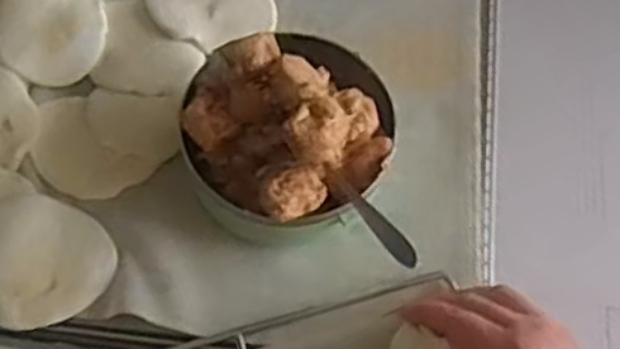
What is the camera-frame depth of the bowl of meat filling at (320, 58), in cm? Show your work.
Opposite edges: (181, 135), (395, 135)
Physical size across the view ~ 14.5 cm
Apparent size = 395 - 181 = 214 px
Focal length ~ 890 px
Distance = focal length * physical size / apparent size = 890 * 14.5 / 214 = 60.3 cm
